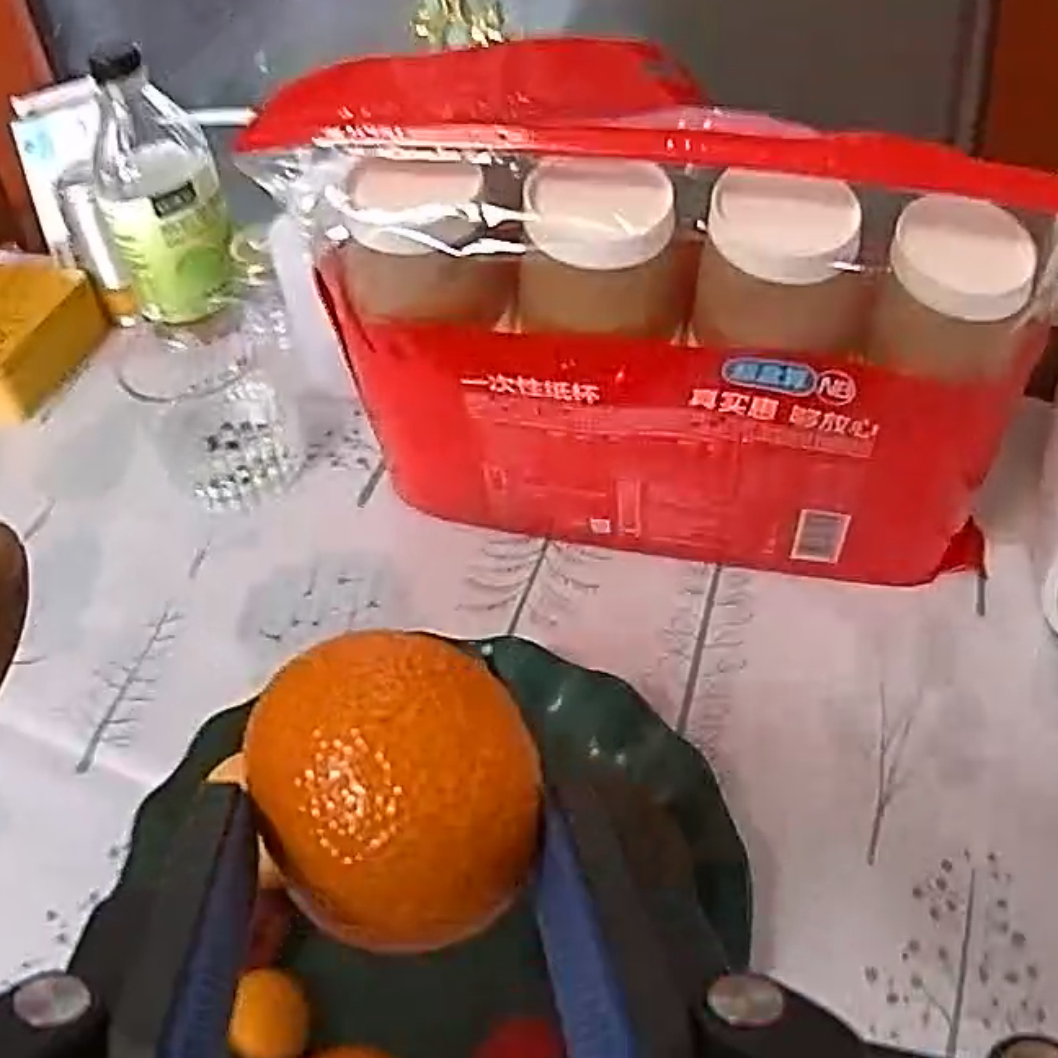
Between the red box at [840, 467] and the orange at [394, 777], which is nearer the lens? Pretty sure it's the orange.
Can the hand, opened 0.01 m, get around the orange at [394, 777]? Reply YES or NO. NO
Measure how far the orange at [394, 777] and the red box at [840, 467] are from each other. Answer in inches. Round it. Straight line: 13 in.
